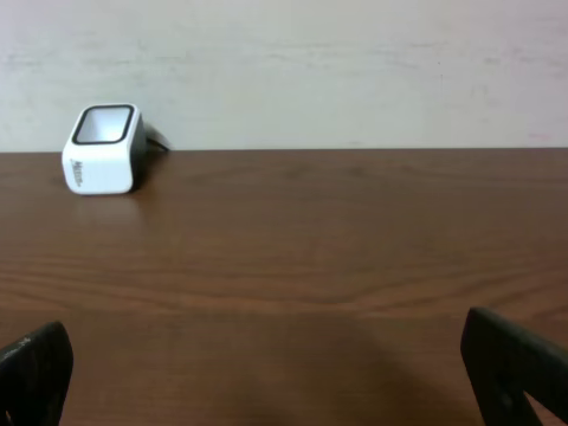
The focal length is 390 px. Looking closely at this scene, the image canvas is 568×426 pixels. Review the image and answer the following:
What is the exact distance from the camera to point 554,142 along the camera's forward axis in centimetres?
60.5

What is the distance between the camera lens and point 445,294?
1.101 feet

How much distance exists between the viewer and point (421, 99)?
57.1 cm

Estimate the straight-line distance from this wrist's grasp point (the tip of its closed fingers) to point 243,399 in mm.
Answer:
180

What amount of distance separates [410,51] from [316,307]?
39.6 centimetres

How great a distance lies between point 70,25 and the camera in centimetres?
51.4

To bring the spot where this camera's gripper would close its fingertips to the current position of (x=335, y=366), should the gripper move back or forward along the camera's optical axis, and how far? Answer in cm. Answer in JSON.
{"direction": "forward", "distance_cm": 17.9}

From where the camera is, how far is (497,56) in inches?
21.25

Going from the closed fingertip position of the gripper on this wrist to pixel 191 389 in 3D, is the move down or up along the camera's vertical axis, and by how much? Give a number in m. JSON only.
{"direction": "down", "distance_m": 0.085}

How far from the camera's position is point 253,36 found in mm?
524

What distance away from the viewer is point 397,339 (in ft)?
0.966

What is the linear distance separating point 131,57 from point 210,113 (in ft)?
0.443

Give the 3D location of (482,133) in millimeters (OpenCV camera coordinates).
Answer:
(297, -121, 597)

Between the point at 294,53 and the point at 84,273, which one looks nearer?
the point at 84,273

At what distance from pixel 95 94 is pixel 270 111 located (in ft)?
0.882

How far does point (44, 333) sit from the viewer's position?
3.29 inches

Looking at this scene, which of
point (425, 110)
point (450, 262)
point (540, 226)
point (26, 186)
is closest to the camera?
point (450, 262)

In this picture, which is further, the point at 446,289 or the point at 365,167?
the point at 365,167

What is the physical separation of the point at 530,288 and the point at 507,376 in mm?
310

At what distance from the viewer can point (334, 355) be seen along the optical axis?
28.1 cm

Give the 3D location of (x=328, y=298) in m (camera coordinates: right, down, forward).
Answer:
(0.037, 0.073, 0.330)

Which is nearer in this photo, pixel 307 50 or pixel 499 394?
pixel 499 394

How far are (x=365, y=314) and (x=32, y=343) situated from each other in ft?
0.890

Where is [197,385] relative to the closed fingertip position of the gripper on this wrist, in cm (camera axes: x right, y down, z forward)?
(-5.3, 8.4, 16.4)

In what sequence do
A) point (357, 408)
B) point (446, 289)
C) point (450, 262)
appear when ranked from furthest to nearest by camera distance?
point (450, 262) > point (446, 289) > point (357, 408)

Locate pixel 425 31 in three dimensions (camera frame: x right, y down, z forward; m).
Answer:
(0.188, -0.243, 0.523)

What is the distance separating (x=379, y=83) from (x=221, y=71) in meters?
0.227
